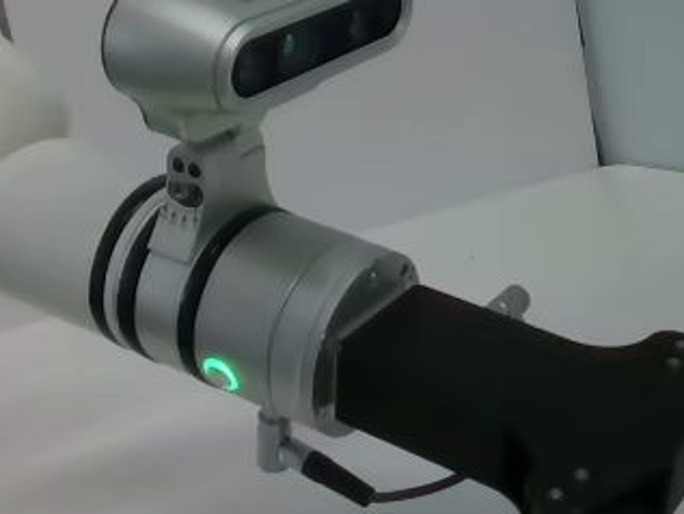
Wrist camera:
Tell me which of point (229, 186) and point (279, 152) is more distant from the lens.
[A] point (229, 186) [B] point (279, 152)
[B]
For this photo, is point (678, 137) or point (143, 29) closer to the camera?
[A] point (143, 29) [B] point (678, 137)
[A]
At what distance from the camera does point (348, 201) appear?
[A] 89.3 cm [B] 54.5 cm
[A]
